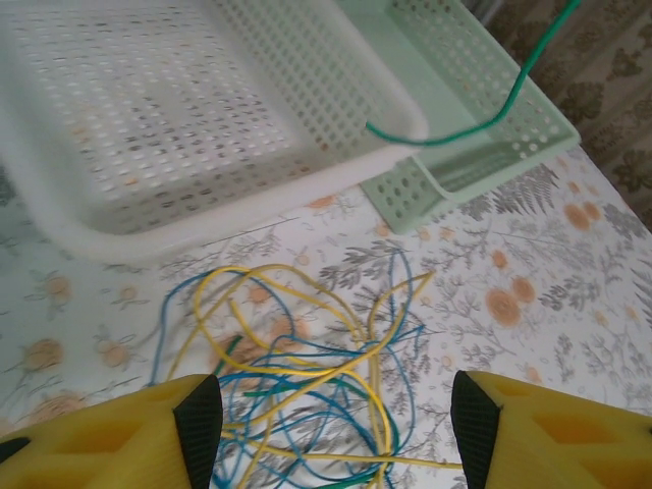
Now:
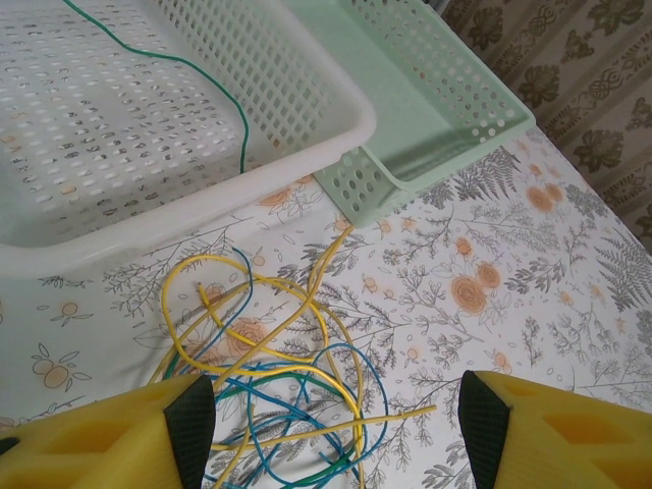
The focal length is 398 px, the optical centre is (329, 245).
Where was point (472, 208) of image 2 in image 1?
[509, 221]
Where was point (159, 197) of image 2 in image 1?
[212, 193]
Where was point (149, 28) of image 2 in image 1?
[207, 29]
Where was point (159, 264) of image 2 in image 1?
[210, 257]
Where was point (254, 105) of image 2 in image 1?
[305, 109]
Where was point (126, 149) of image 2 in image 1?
[184, 145]
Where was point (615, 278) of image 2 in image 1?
[650, 301]
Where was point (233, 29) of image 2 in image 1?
[290, 34]
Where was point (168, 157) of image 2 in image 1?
[222, 155]
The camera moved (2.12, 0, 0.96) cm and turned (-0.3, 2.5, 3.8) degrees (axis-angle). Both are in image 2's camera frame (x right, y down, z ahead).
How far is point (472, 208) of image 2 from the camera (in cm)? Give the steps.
In image 1: (509, 221)
Lens distortion: small
Corrected for the turn = (509, 221) rotated by (0.3, -2.5, -3.8) degrees = (487, 208)
Parallax in x = 487 − 472 = 15 px
Pixels from centre = 487 − 329 = 158 px
Depth = (focal length × move right − pixels from centre × move ahead) ÷ parallax = (398 × 2.12 − 158 × 0.96) ÷ 15 = (843.76 − 151.68) ÷ 15 = 692.08 ÷ 15 = 46.1 cm
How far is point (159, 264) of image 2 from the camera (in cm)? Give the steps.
In image 1: (210, 257)
Lens distortion: small
Corrected for the turn = (210, 257) rotated by (0.3, -2.5, -3.8) degrees = (192, 264)
Parallax in x = 192 − 159 = 33 px
Pixels from centre = 192 − 329 = -137 px
Depth = (focal length × move right − pixels from centre × move ahead) ÷ parallax = (398 × 2.12 − (-137) × 0.96) ÷ 33 = (843.76 − (-131.52)) ÷ 33 = 975.28 ÷ 33 = 29.6 cm
